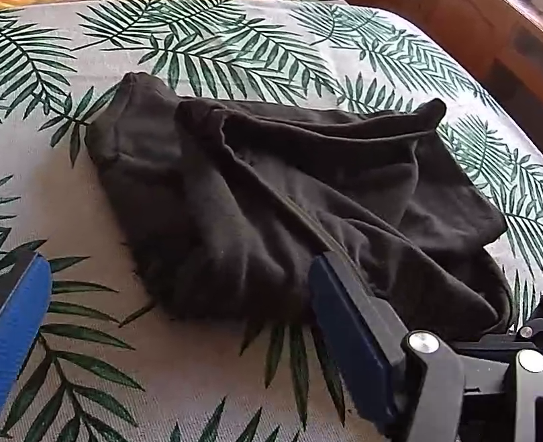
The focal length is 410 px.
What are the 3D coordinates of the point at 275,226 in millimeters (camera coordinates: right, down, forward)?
(2, 2, 164)

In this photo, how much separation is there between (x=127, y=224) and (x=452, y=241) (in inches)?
6.79

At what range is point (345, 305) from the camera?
96 mm

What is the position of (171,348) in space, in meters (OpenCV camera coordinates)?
(-0.037, 0.051, 0.156)

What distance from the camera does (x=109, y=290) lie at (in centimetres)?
16.1

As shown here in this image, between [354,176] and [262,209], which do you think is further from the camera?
[354,176]

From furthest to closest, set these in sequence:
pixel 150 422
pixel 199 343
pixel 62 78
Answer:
1. pixel 62 78
2. pixel 199 343
3. pixel 150 422

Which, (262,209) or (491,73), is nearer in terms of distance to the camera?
(262,209)

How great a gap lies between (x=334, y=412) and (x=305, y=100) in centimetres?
20.3

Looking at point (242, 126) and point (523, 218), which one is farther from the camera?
point (523, 218)

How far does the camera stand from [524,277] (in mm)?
249

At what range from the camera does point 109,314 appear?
0.155 meters

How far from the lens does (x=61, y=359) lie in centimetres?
13.7

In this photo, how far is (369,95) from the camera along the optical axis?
0.318 m

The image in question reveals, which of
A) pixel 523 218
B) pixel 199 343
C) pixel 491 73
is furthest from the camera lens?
pixel 491 73

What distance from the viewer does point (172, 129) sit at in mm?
203

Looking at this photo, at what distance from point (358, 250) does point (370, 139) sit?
0.076 meters

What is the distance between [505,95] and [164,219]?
137.4cm

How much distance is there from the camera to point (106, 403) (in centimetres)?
13.5

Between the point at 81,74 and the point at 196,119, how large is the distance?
0.360 ft

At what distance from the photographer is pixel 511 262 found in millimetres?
253

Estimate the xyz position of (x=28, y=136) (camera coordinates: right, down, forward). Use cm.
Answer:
(-12.8, -4.3, 18.9)

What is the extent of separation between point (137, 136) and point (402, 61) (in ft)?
0.983
